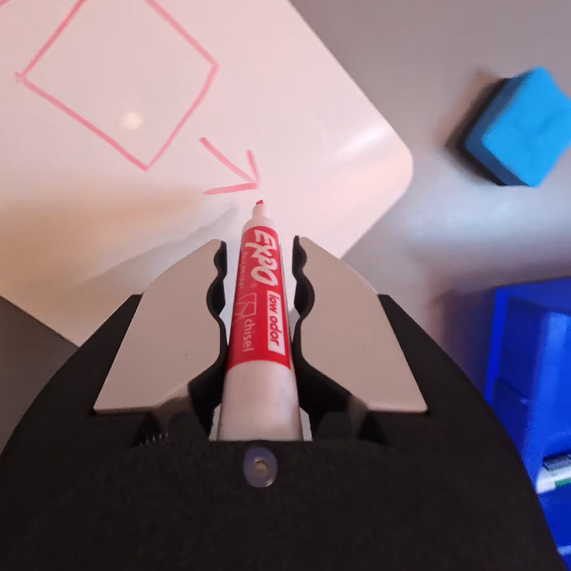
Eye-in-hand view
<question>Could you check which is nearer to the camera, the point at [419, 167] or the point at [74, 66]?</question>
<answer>point at [74, 66]</answer>
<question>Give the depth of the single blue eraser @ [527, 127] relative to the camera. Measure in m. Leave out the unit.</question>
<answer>0.173</answer>
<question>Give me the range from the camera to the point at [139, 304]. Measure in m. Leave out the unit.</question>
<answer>0.087</answer>
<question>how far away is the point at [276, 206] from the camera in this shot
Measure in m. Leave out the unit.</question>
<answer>0.178</answer>
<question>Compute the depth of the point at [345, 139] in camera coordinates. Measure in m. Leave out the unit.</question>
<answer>0.173</answer>
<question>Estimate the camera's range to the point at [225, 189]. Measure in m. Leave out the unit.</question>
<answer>0.168</answer>
